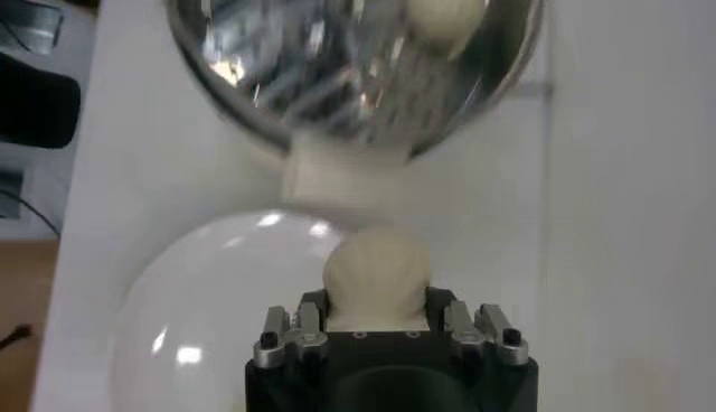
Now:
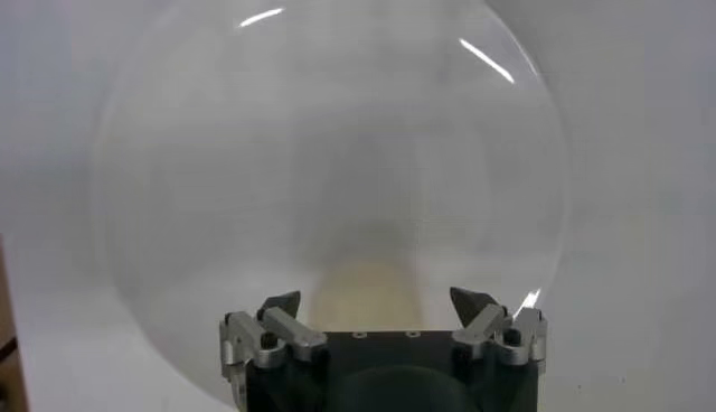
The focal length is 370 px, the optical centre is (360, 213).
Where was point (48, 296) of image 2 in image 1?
[60, 383]
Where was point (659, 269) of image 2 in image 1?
out of view
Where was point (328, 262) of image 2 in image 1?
[243, 390]
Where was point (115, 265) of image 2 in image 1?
[112, 374]
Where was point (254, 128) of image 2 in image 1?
[218, 300]
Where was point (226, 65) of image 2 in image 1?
[210, 263]
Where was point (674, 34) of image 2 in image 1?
[490, 279]
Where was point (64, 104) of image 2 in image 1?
[109, 266]
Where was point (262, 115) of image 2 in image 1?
[224, 294]
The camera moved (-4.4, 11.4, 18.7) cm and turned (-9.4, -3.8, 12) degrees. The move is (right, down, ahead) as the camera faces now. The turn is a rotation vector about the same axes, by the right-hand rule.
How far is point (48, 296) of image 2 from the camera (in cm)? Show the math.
In image 1: (60, 383)
Lens distortion: small
With the camera's turn undone = (60, 383) rotated by (9.4, 3.8, -12) degrees = (147, 357)
Disparity in x = 147 - 48 = 99 px
Pixels from centre = 147 - 360 = -213 px
Depth = (focal length * move right - pixels from centre * move ahead) / disparity = (370 * (-4.4) - (-213) * 18.7) / 99 = (-1628 - (-3983.1)) / 99 = 2355.1 / 99 = 23.8 cm
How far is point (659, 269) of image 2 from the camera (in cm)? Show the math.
In image 1: out of view, so can't triangulate
Depth: about 30.9 cm
